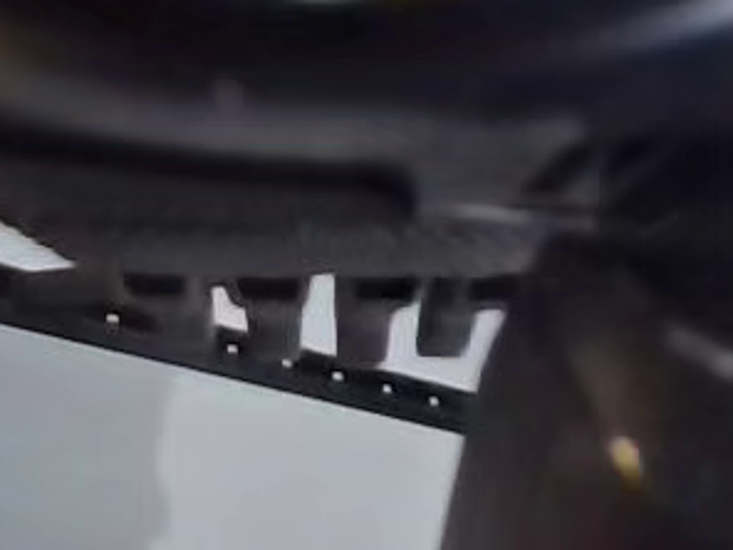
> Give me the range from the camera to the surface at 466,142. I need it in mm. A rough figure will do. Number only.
54
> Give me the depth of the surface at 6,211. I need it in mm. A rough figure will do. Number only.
64
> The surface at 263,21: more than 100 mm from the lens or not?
No.
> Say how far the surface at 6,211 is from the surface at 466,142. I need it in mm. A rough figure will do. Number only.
39
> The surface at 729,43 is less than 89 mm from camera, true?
Yes.
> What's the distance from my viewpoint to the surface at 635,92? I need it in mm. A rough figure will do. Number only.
52
